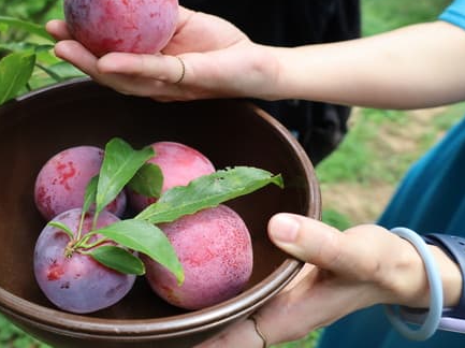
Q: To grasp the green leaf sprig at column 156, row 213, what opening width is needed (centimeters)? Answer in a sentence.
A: The real-world width of the green leaf sprig at column 156, row 213 is close to 9.0 centimeters.
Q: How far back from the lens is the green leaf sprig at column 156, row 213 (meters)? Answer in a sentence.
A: The green leaf sprig at column 156, row 213 is at a depth of 0.500 meters.
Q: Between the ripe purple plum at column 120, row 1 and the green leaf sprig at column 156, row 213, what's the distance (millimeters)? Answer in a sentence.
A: A straight line from the ripe purple plum at column 120, row 1 to the green leaf sprig at column 156, row 213 would be 126 millimeters long.
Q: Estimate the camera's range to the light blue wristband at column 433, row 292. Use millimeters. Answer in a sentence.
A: Along the camera's viewing axis, the light blue wristband at column 433, row 292 is 539 millimeters out.
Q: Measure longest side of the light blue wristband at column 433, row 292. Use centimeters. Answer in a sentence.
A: End to end, the light blue wristband at column 433, row 292 spans about 6.4 centimeters.
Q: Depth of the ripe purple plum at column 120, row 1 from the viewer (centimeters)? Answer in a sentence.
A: The ripe purple plum at column 120, row 1 has a depth from the camera of 51.9 centimeters.
